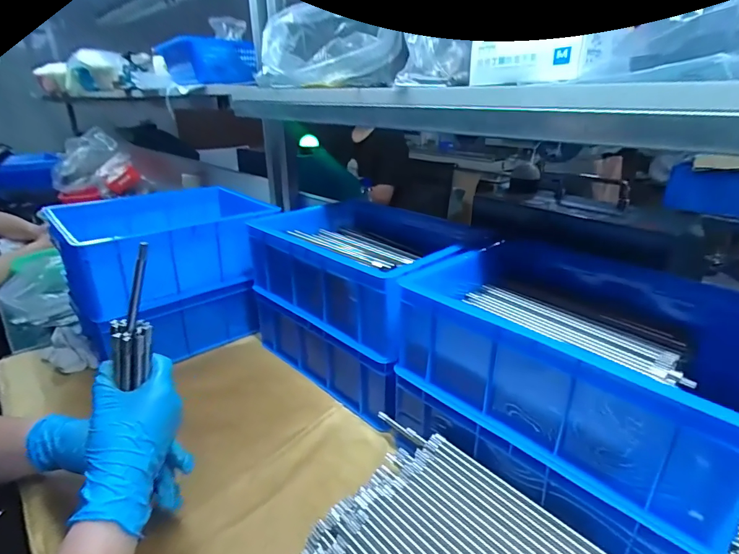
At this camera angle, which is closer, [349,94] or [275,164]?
[349,94]

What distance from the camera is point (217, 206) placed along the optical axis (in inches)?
37.40

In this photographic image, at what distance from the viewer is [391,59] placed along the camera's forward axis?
724 millimetres

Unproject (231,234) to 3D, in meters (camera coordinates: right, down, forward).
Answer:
(-0.240, -0.074, 0.726)

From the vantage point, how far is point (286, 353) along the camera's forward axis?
0.748 m

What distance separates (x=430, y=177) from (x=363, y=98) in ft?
4.746

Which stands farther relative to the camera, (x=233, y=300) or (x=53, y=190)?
(x=53, y=190)

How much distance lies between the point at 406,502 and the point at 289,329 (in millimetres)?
361

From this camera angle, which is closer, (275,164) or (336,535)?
(336,535)

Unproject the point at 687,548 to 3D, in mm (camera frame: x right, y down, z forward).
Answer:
(247, 211, 324)

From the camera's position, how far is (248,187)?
1.531m

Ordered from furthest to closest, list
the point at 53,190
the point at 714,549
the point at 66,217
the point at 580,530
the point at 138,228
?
the point at 53,190
the point at 138,228
the point at 66,217
the point at 580,530
the point at 714,549

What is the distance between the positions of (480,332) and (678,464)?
0.600 feet

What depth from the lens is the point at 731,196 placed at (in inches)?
68.51

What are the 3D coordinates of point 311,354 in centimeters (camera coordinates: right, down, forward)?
(-9.5, 12.8, 68.5)

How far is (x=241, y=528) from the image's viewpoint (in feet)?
1.487

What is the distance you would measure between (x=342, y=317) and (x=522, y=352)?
0.265 meters

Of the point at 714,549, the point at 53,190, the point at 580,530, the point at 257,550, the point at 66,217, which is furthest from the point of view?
the point at 53,190

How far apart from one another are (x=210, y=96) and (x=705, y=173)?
1.967 metres

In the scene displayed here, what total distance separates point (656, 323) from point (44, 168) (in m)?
2.023

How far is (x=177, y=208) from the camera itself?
0.951 meters

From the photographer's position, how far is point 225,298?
75.6 centimetres

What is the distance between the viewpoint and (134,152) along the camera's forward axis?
66.64 inches
